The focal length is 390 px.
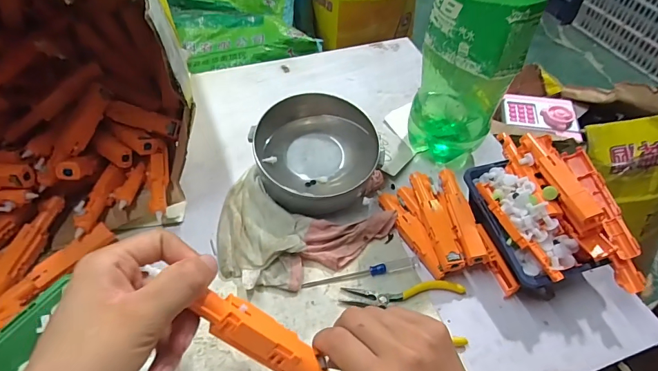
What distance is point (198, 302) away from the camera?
21.6 centimetres

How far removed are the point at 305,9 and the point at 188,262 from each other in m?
1.01

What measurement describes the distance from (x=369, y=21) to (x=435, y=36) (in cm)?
73.4

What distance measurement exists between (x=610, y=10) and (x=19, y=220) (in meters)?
2.02

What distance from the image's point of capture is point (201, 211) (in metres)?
0.47

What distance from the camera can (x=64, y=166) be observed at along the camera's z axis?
0.40 meters

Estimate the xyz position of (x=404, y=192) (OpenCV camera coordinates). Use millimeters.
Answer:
(92, 9, 476)

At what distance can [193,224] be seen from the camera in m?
0.46

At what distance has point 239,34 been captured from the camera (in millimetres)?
721

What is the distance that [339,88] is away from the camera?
63.3 centimetres

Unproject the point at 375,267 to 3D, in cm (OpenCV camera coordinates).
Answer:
(5.1, 8.8, 42.1)

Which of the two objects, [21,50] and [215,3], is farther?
[215,3]

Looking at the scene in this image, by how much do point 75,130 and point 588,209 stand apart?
1.729 feet

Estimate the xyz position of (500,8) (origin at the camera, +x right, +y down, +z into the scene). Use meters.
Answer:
(0.156, -0.160, 0.355)

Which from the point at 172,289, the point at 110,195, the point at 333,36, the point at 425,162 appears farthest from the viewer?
the point at 333,36

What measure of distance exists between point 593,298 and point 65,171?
1.842 ft

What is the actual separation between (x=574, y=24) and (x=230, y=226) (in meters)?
1.95

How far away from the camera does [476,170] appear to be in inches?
17.30

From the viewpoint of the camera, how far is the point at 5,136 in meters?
0.41

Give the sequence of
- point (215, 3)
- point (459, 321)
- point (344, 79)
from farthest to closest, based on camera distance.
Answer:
point (215, 3)
point (344, 79)
point (459, 321)

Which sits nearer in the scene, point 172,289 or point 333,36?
point 172,289

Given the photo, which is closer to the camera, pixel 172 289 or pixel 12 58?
pixel 172 289

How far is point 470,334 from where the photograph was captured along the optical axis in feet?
1.25
